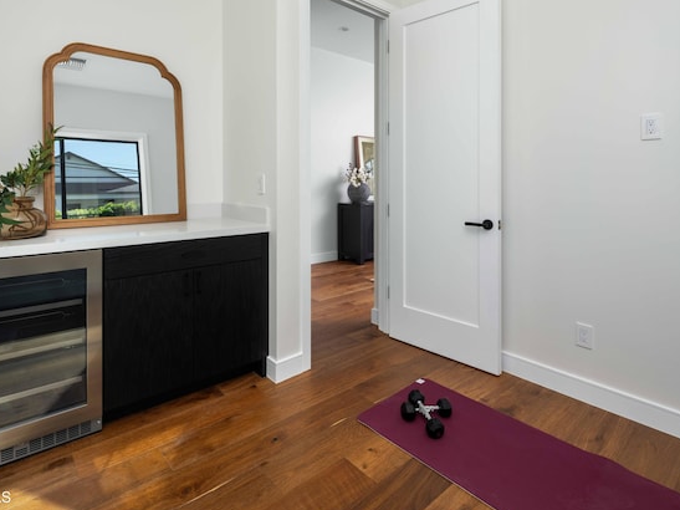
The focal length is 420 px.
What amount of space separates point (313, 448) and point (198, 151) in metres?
1.94

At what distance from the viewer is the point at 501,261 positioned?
8.43 ft

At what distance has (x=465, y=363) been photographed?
2.69 metres

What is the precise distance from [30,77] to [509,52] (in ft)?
8.43

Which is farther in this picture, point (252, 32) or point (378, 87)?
point (378, 87)

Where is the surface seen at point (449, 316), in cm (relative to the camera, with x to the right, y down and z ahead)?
(70, 39, 276)

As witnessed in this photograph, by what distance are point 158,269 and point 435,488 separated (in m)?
1.53

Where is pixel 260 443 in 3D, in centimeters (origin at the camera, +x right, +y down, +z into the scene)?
(-35, 83, 186)

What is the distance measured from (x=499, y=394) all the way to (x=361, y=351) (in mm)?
936

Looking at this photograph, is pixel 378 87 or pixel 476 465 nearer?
pixel 476 465

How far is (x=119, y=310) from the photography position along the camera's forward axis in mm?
1907

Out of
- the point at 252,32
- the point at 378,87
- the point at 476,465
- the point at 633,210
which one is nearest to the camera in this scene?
the point at 476,465

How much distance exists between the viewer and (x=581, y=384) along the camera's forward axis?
7.55ft

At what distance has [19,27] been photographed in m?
2.04

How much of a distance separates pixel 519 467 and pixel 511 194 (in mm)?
1468

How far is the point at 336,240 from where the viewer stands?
6239mm

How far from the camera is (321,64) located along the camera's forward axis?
5.74 meters

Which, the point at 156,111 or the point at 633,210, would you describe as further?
the point at 156,111

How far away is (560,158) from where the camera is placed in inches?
90.8

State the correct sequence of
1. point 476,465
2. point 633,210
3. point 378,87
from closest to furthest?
point 476,465
point 633,210
point 378,87

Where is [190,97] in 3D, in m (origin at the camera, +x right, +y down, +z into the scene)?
(-0.96, -1.01, 2.68)

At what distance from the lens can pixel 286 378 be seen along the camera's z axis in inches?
96.8

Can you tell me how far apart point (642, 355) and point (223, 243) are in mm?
2143
